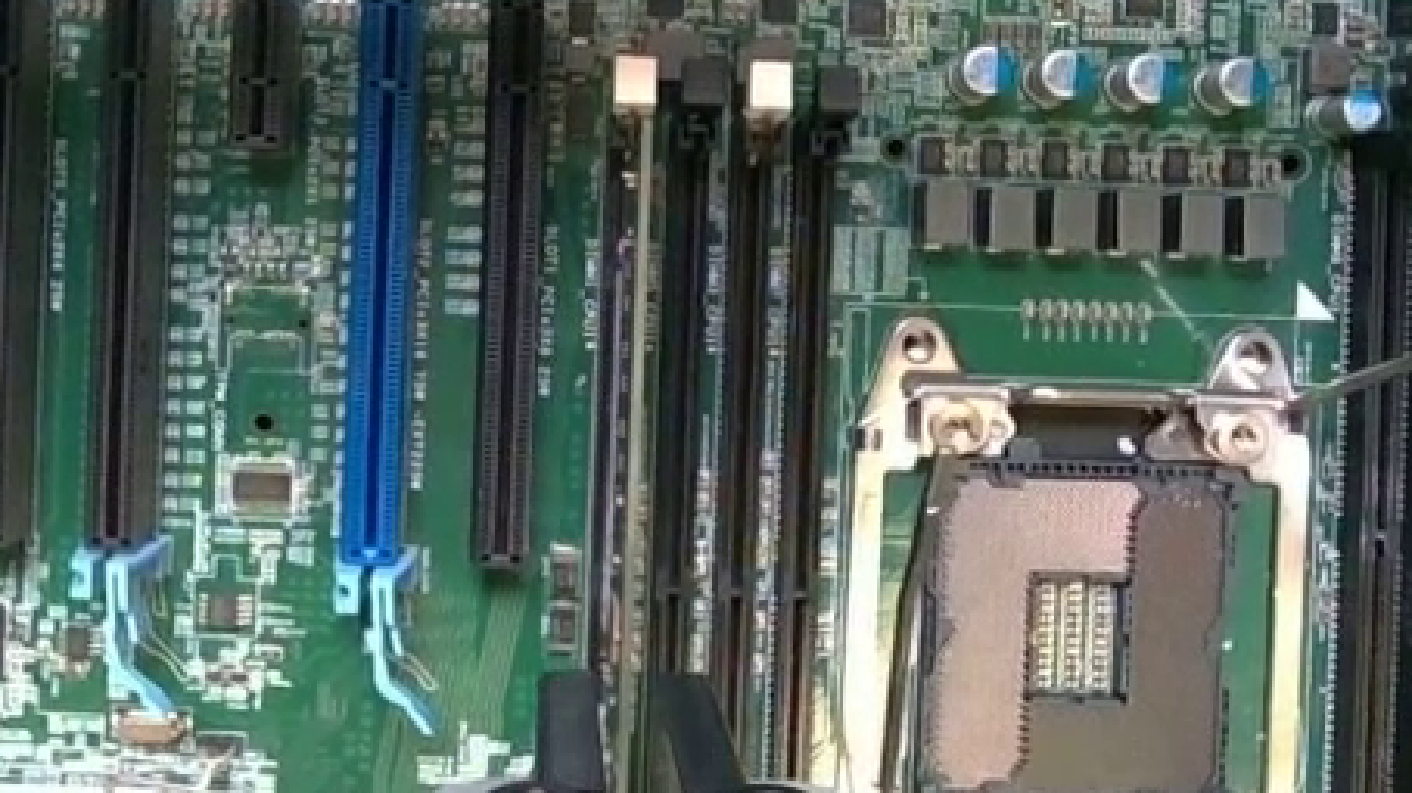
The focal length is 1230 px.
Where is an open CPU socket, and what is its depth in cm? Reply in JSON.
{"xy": [1083, 611], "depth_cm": 20.0}
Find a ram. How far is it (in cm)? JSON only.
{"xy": [620, 427], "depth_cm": 20.1}
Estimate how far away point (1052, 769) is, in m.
0.200
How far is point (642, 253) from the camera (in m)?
0.196
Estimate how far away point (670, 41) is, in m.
0.198
